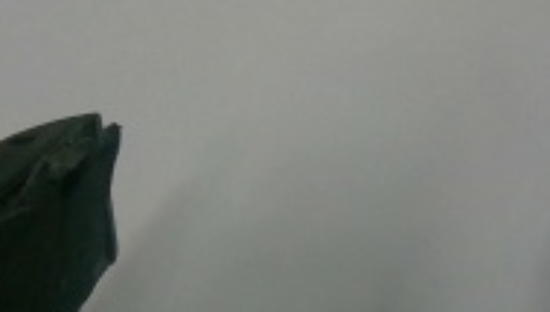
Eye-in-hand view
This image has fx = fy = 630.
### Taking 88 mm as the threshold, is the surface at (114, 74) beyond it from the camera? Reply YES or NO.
YES

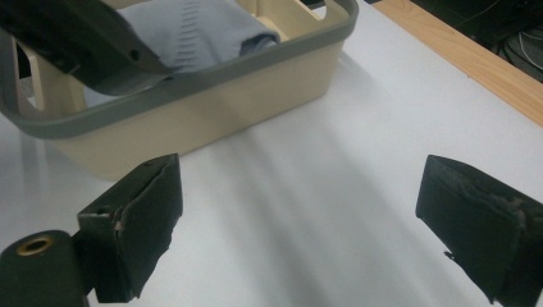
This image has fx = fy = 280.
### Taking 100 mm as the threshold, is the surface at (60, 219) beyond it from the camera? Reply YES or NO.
YES

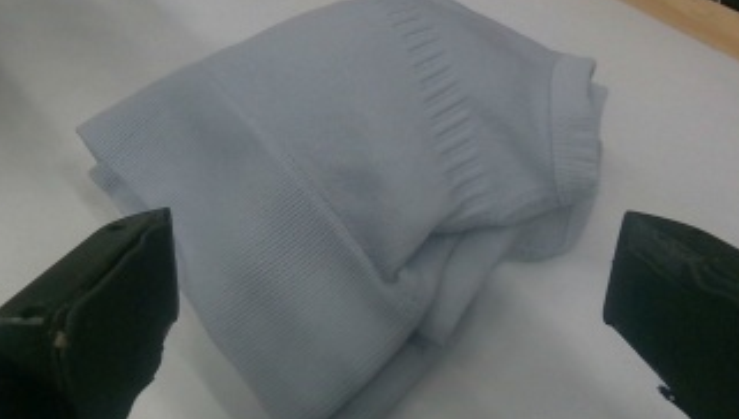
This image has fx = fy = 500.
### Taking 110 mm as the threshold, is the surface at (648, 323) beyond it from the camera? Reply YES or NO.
NO

